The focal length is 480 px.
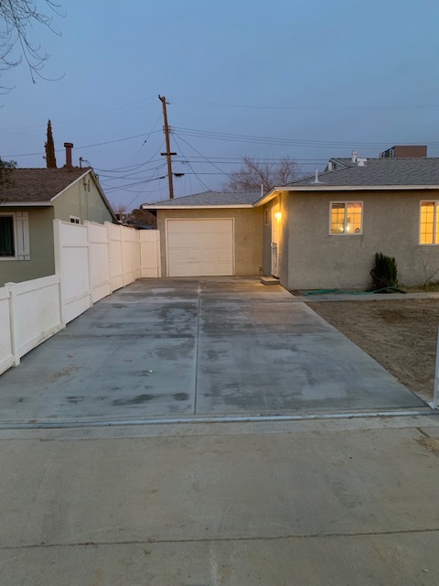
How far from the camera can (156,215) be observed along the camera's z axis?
20.3m

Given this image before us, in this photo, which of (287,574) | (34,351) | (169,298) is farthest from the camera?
(169,298)

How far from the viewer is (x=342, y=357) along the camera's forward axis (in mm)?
6918

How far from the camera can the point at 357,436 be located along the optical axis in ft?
14.3

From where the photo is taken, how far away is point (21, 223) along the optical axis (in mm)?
14820

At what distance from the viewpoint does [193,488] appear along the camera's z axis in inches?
138

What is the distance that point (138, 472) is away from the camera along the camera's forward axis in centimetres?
372

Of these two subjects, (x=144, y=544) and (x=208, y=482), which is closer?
(x=144, y=544)

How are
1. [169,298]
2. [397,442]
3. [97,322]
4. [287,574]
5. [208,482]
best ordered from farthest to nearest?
1. [169,298]
2. [97,322]
3. [397,442]
4. [208,482]
5. [287,574]

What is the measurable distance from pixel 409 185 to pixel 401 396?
10.1m

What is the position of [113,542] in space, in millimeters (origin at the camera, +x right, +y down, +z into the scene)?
(-638, 1506, 2883)

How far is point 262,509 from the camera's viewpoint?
3.21m

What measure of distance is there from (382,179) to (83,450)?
1280 cm

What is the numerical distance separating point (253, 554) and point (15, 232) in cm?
1415

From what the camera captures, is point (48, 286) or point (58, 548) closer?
point (58, 548)

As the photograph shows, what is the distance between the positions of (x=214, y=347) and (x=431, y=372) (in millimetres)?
3172

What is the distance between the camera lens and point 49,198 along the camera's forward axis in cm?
1414

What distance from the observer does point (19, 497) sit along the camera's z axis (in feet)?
11.1

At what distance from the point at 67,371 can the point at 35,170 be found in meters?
13.0

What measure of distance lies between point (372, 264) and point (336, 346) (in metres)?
7.81

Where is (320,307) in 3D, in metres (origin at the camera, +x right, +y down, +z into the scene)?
(2.47, 0.35, 11.67)

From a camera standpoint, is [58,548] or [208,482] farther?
[208,482]

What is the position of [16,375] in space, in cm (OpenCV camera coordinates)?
(-264, 107, 618)
